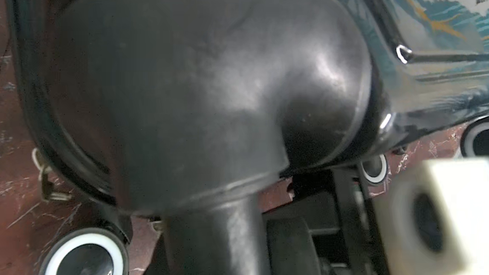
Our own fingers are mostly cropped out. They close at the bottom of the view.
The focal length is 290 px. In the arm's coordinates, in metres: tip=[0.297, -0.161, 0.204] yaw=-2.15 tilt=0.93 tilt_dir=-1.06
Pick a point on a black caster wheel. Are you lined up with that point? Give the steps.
Black caster wheel: at (83, 272)
Spot straight below the gripper: (237, 269)
Offset right in the picture ≈ -0.032 m
Offset up in the picture ≈ -0.019 m
Picture right, in the arm's axes = (cos(yaw), sin(yaw)) = (cos(-2.15), sin(-2.15)) = (-0.547, -0.837)
Picture up, in the arm's axes = (-sin(yaw), cos(yaw)) = (0.837, -0.547)
Move = offset right · picture right + offset up · picture up = -0.032 · (-0.547, -0.837) + (-0.019) · (0.837, -0.547) = (0.002, 0.037) m
New position = tip + move = (0.297, -0.161) + (0.002, 0.037) = (0.299, -0.124) m
Length of the move = √(0.002² + 0.037²) = 0.037 m
Lined up (within 0.02 m)? 0.037 ≥ 0.02, so no
